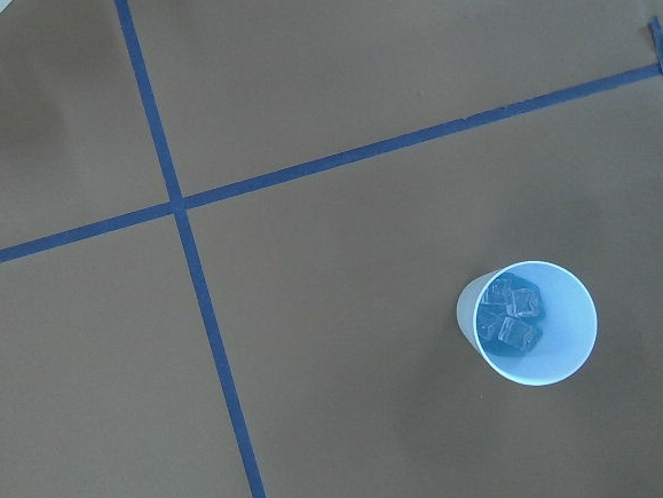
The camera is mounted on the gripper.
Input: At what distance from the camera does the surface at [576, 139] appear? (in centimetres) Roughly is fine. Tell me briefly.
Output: I'd estimate 42cm.
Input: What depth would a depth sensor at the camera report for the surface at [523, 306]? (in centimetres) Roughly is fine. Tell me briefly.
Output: Roughly 39cm.
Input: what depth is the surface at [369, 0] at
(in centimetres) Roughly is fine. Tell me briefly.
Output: About 42cm from the camera.
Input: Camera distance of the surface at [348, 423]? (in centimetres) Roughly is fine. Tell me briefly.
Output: It's roughly 41cm from the lens.
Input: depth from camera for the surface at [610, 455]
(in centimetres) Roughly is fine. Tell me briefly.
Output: It's roughly 42cm from the lens.
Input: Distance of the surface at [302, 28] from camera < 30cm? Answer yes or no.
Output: no
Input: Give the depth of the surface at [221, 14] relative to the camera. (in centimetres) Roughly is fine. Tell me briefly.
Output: The depth is 42cm.
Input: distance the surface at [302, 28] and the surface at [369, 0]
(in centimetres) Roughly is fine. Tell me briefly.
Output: Close to 6cm.
